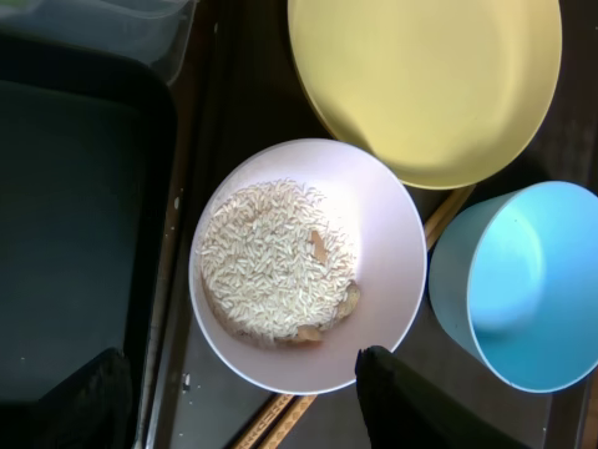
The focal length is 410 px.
### What lateral offset do the fingertips have to make up to be aligned with the light blue bowl located at column 530, row 272?
right by 0.202m

### From the fingertips, how far forward (along the gripper axis) is the light blue bowl located at column 530, row 272?
0.166m

### Is the black tray located at column 6, row 130 less than 0.07m away from the gripper tips or not? Return a boolean.
false

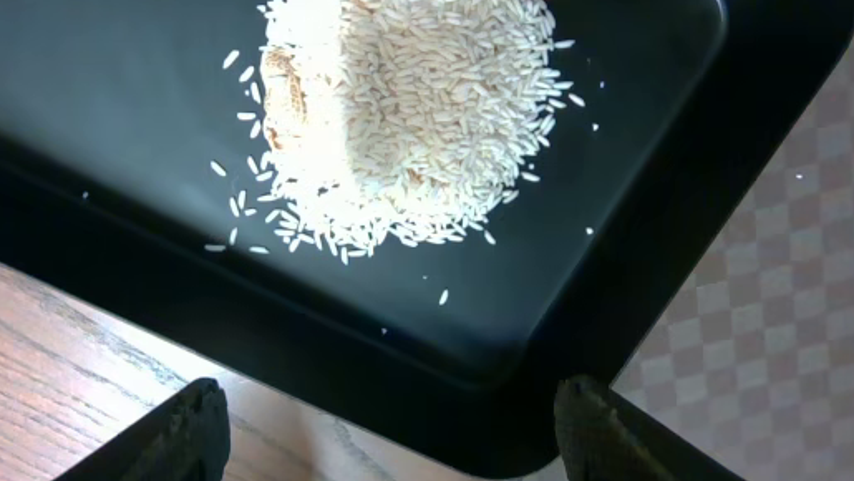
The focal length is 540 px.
### What lateral offset do the fingertips have to make up to be aligned with the black tray located at column 47, row 38?
left by 0.109m

### From the fingertips, how far forward (along the gripper axis) is the black tray located at column 47, row 38?
0.108m

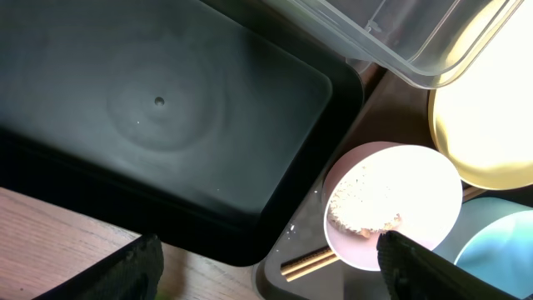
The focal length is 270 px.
### What lateral offset do the fingertips have to make up to be aligned with the black tray located at column 178, row 112?
left by 0.074m

### From the fingertips, how far forward (along the gripper axis) is the black tray located at column 178, row 112?
0.144m

